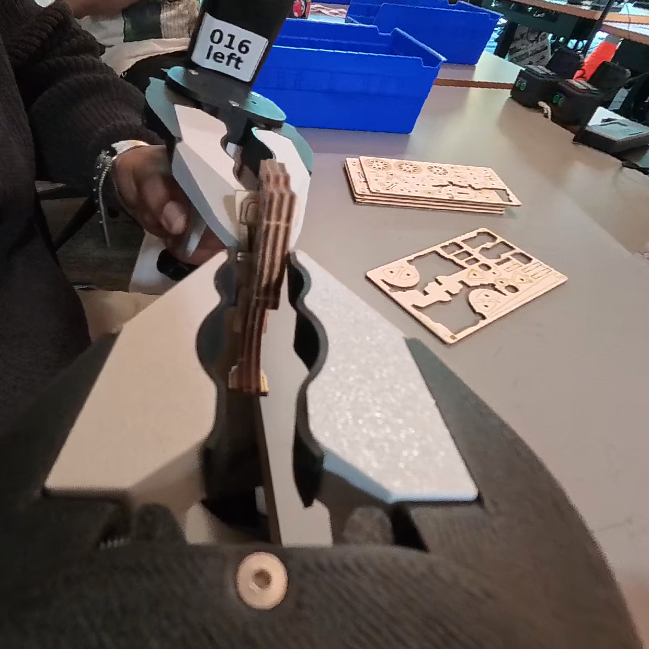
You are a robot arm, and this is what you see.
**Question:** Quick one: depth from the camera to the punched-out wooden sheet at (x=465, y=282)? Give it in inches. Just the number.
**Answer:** 15.0

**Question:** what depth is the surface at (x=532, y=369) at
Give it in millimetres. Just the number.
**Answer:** 323

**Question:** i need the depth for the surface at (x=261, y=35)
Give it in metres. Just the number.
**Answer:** 0.227

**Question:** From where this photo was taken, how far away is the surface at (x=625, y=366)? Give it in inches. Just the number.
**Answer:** 13.5

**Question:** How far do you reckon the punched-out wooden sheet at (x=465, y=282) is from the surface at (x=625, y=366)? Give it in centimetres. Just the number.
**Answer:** 12.2

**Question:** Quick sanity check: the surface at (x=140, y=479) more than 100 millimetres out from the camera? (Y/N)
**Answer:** N.

